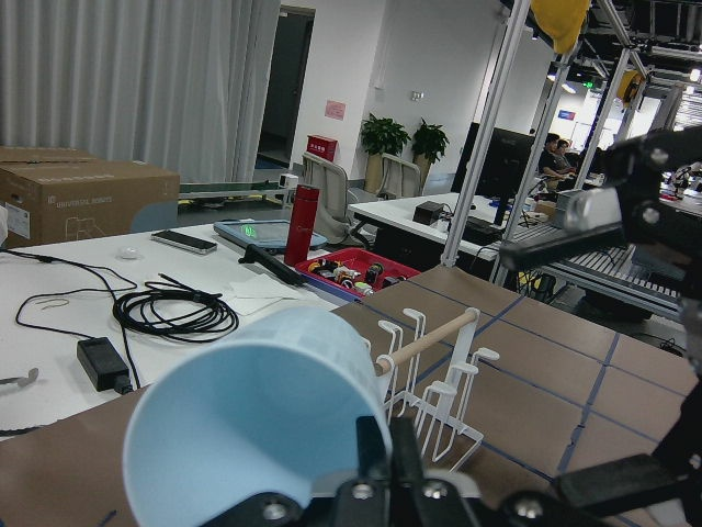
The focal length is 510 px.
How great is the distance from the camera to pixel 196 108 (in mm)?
4078

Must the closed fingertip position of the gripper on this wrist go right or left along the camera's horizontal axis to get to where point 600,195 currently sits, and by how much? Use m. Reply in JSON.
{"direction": "right", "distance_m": 0.073}

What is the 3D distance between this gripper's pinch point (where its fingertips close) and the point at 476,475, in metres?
0.537

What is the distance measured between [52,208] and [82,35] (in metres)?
1.375

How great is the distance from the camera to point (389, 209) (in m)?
2.371

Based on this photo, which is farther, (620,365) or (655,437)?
(620,365)

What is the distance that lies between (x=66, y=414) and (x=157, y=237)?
29.48 inches

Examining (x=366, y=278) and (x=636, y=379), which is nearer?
(x=636, y=379)

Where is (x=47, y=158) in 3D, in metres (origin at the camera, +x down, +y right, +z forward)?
(-0.622, -1.778, 2.951)

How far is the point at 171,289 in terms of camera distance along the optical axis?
3.540 ft

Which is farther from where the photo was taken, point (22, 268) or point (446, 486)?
point (22, 268)

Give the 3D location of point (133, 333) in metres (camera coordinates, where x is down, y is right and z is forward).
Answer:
(0.121, -0.394, 0.908)

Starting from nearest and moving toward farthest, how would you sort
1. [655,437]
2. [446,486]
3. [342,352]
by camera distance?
1. [446,486]
2. [342,352]
3. [655,437]

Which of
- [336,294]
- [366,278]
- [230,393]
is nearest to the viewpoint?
[230,393]

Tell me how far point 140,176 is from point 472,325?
281.7 centimetres

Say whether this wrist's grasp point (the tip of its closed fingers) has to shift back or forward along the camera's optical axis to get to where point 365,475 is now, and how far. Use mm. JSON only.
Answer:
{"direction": "back", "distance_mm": 38}

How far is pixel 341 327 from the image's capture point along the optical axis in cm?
18.5

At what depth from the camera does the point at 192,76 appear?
12.967ft

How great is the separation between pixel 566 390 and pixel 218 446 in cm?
84.7

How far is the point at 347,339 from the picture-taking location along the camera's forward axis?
176 millimetres

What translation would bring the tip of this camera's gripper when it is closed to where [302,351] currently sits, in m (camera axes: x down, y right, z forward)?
(-0.033, -0.027, -0.016)

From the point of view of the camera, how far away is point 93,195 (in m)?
2.738

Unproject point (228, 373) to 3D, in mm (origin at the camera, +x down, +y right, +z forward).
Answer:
(42, -48, 197)

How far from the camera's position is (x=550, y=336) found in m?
1.123

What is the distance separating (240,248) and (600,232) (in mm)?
1316

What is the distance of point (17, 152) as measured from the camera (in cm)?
296.8

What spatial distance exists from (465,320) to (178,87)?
12.638 feet
